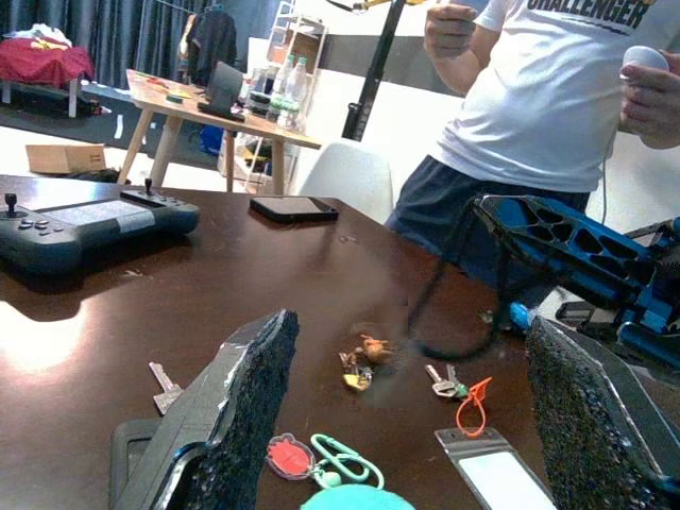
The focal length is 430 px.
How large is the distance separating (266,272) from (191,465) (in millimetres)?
439

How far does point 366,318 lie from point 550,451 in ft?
1.25

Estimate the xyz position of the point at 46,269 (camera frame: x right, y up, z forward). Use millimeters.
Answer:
(-241, -15, 341)

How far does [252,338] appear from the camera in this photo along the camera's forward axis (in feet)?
0.32

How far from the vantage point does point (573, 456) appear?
0.269ft

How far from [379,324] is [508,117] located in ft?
1.77

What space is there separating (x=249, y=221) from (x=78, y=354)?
0.37 m

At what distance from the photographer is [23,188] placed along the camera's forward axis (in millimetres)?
483

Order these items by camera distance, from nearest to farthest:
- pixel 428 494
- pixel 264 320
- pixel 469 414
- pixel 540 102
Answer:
pixel 264 320
pixel 428 494
pixel 469 414
pixel 540 102

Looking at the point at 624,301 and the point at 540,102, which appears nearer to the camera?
the point at 624,301

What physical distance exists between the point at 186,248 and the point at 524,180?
625 millimetres

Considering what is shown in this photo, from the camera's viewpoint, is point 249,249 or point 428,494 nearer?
point 428,494

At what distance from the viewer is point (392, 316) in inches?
19.56

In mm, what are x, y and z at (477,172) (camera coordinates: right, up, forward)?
(252, 153, 842)

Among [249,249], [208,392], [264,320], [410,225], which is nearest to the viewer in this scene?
[208,392]

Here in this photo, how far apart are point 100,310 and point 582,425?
1.160ft

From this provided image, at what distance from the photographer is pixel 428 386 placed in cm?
38.7

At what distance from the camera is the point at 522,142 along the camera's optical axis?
31.69 inches

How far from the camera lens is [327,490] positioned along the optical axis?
0.714 ft

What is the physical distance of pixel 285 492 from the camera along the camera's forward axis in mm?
244

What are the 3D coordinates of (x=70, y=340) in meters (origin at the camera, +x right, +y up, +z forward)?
(-0.195, -0.063, 0.300)

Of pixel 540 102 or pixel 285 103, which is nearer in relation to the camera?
pixel 540 102

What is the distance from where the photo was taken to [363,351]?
1.307 feet
